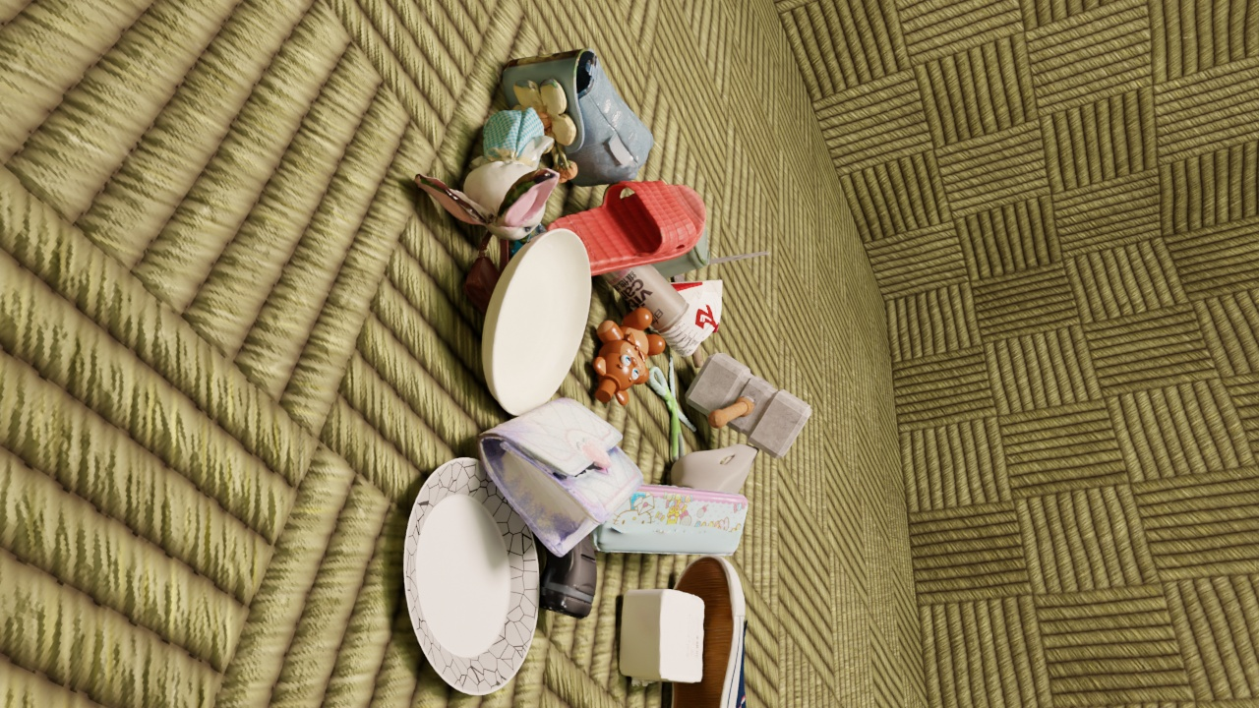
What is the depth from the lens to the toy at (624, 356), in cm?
107.1
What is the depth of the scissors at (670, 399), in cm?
125.0
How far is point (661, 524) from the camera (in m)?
0.96
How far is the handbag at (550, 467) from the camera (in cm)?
83.1
